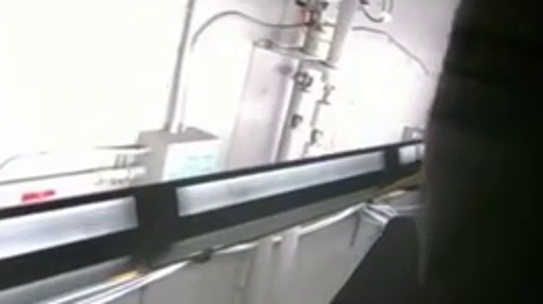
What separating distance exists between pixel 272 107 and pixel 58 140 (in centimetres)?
109.1

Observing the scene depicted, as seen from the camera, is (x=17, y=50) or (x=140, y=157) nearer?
(x=17, y=50)

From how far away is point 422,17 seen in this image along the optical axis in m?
3.784

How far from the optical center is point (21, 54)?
2230 millimetres

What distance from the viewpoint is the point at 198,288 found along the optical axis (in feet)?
10.622

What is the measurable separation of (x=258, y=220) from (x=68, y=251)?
578 millimetres

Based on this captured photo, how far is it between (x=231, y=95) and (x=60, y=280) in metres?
1.728

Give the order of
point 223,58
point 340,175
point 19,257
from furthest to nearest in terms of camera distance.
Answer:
point 223,58
point 340,175
point 19,257

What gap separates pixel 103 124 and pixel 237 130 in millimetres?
711

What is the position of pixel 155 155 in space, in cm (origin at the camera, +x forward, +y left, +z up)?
(273.9, 44.9, -1.0)

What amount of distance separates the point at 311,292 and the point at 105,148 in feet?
5.310

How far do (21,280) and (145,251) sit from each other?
29.3 centimetres

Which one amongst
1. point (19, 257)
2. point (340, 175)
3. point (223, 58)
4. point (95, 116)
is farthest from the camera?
point (223, 58)

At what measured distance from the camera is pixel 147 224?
1526mm

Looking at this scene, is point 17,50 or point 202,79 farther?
point 202,79

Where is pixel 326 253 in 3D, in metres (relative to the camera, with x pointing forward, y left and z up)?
(3.762, -0.317, -0.570)

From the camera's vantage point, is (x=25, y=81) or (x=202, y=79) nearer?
(x=25, y=81)

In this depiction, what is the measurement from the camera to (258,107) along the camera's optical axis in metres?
3.139

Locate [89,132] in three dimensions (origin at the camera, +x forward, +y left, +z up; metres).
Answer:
(2.511, 0.643, 0.073)

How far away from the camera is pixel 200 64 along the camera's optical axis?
2820mm

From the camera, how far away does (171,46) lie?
268.0 centimetres

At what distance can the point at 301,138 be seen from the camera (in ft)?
10.585

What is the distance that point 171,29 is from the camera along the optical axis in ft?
8.714
